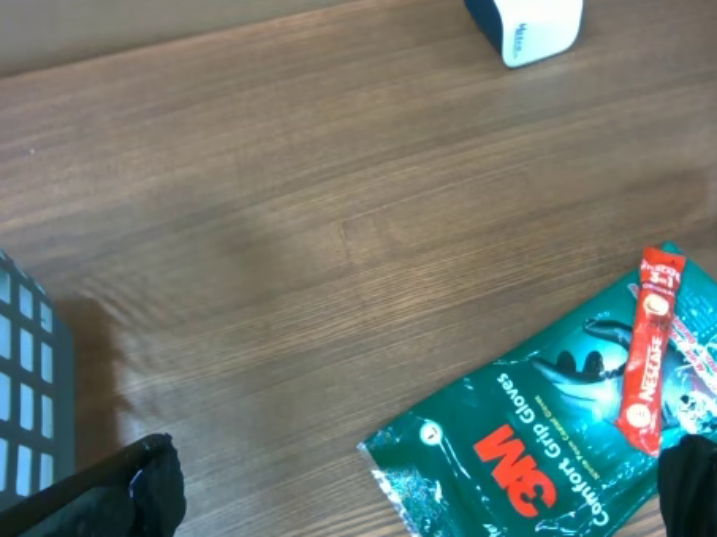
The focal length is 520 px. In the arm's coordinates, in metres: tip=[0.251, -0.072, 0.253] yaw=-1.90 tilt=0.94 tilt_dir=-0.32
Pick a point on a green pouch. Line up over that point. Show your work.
Green pouch: pixel (513, 476)
Where the gripper would land: (429, 521)
Gap right in the picture ≈ 0.053 m
Gap up in the picture ≈ 0.027 m
Picture right, in the arm's axes = (cos(yaw), sin(yaw)) = (cos(-1.90), sin(-1.90)) = (-0.323, -0.946)
Picture up, in the arm's axes = (-sin(yaw), cos(yaw)) = (0.946, -0.323)
Move = gap right × picture right + gap up × picture up = 0.053 × (-0.323, -0.946) + 0.027 × (0.946, -0.323) = (0.008, -0.059) m
Goal = tip + move = (0.251, -0.072) + (0.008, -0.059) = (0.259, -0.131) m
Length of the move = √(0.008² + (-0.059)²) = 0.060 m
Lined up to begin with (within 0.02 m)? 0.060 ≥ 0.02, so no
